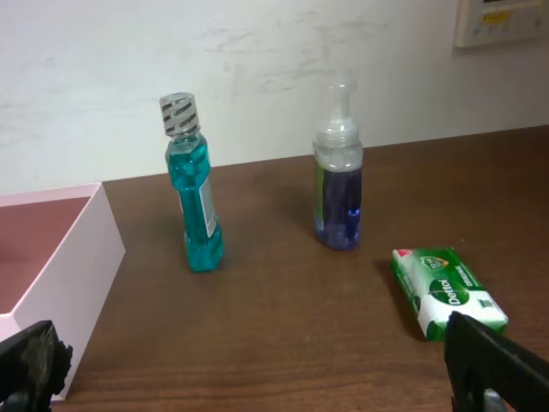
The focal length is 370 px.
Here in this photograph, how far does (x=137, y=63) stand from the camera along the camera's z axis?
52.3 centimetres

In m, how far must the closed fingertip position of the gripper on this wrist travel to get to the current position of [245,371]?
0.21

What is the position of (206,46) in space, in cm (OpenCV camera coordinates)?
(-9.8, -22.9, 52.4)

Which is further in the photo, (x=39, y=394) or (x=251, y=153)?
(x=251, y=153)

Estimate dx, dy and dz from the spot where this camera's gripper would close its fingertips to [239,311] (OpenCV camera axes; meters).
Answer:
(-0.022, 0.061, 0.240)

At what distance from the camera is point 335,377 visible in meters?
0.27

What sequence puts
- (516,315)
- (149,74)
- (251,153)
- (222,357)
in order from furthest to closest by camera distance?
1. (251,153)
2. (149,74)
3. (516,315)
4. (222,357)

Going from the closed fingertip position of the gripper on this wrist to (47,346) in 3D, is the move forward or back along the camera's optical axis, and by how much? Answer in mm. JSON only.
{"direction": "back", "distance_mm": 17}

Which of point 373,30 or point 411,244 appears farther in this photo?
point 373,30

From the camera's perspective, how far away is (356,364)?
28.3 centimetres

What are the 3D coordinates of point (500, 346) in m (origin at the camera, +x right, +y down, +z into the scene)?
(0.043, 0.027, 0.076)

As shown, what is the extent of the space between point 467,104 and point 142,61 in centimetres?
50.8

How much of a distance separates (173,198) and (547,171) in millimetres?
505

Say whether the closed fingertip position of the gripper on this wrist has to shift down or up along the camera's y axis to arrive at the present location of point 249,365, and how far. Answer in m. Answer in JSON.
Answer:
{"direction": "down", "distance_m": 0.088}

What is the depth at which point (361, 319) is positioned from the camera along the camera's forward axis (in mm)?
320

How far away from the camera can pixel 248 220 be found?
46.7 cm

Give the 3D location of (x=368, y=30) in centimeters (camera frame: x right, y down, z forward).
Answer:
(13.3, -25.1, 54.2)

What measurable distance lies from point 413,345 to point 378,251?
11.9 cm

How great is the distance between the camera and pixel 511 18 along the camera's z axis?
55.3 centimetres

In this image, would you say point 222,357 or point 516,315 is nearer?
point 222,357

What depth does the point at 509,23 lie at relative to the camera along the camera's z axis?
55.6 cm

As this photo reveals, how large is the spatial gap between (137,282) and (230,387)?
163 millimetres

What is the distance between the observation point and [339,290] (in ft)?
1.15

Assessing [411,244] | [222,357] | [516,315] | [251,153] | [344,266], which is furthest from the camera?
[251,153]

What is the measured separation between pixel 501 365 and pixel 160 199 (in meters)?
0.51

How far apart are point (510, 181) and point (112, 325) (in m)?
0.50

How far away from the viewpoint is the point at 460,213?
1.470ft
